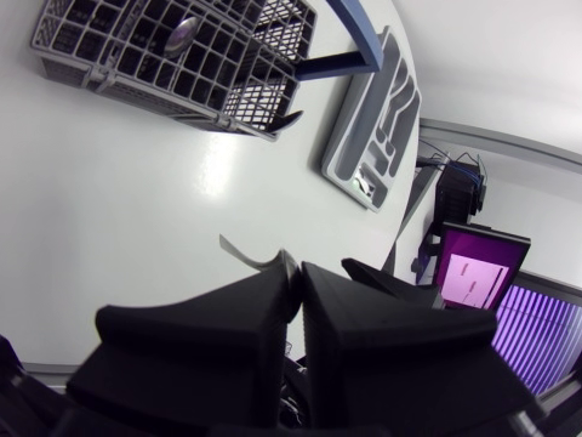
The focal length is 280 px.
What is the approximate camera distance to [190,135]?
29.5 cm

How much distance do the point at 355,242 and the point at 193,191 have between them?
47.6cm

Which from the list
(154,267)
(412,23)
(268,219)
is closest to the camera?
(154,267)

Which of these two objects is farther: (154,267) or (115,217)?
(154,267)

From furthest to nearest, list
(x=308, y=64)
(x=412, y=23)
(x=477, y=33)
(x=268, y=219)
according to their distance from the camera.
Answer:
(x=412, y=23), (x=477, y=33), (x=268, y=219), (x=308, y=64)

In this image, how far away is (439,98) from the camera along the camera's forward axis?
3.243 feet

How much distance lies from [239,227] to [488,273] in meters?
1.288

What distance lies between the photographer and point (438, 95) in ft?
3.166

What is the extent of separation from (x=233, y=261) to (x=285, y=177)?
0.504ft

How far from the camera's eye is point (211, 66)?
173 mm

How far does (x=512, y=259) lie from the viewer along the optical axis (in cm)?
95.1

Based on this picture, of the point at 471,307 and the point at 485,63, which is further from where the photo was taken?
the point at 471,307

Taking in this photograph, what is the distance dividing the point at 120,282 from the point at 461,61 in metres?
1.064

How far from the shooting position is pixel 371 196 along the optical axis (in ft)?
2.209

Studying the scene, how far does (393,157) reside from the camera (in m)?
0.670

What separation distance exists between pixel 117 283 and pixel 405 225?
0.982 metres

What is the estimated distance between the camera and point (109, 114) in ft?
0.714

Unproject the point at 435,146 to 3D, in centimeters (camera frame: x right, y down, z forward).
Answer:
(81.1, -39.2, 134.6)

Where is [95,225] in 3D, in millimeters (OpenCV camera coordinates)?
(-207, 11, 238)

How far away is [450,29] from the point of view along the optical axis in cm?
56.3

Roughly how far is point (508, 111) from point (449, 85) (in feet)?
0.950

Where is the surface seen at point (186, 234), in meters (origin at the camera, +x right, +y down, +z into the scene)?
(-0.132, 0.022, 0.329)

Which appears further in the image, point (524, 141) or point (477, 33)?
point (524, 141)
